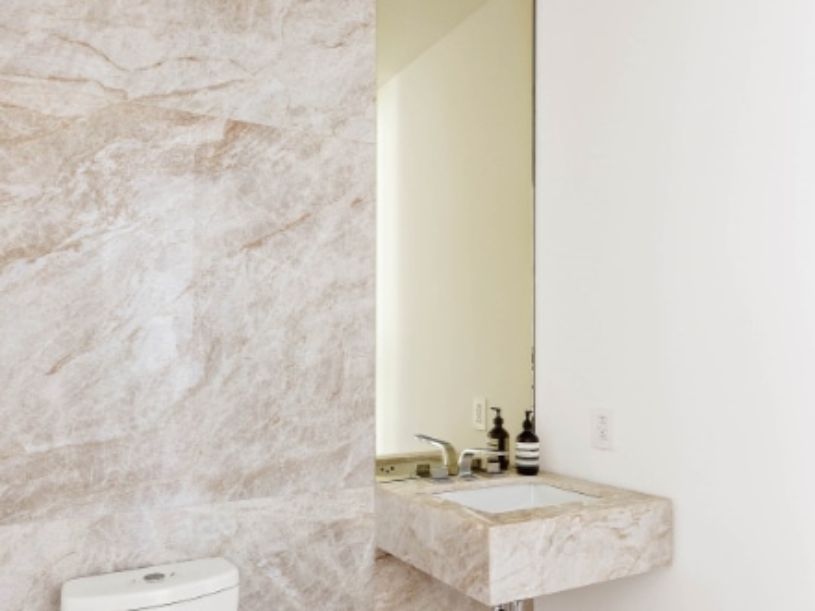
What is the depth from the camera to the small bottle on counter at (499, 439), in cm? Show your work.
Edges: (491, 408), (509, 466)
Actual size across the view ≈ 19.1 cm
Apparent size = √((509 − 491)² + (466 − 408)²) = 61 px
Focal length ≈ 720 px
Depth = focal length × actual size ÷ apparent size = 720 × 19.1 ÷ 61 = 225.4 cm
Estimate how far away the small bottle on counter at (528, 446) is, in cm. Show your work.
Edges: (526, 410), (526, 475)
Actual size across the view ≈ 19.9 cm
Apparent size = 475 − 410 = 65 px
Depth = focal length × actual size ÷ apparent size = 720 × 19.9 ÷ 65 = 220.4 cm
